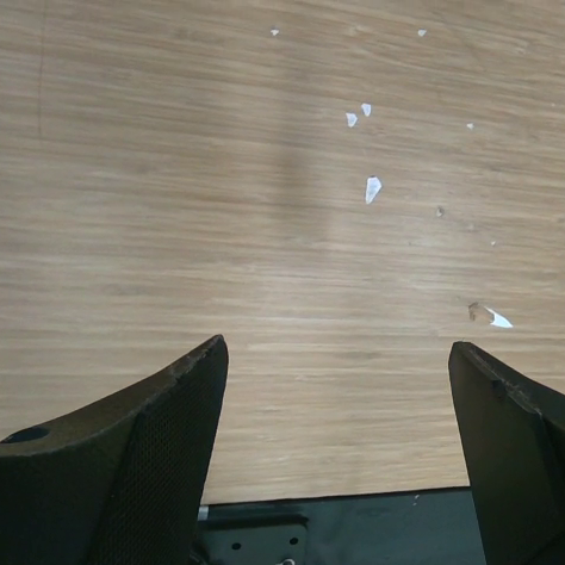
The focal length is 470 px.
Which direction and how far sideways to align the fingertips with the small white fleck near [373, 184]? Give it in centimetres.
1.7 centimetres right.

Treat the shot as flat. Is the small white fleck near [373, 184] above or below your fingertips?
Above.

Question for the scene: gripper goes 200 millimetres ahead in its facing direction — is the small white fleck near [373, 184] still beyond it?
No.

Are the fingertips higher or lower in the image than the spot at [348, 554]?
Higher.

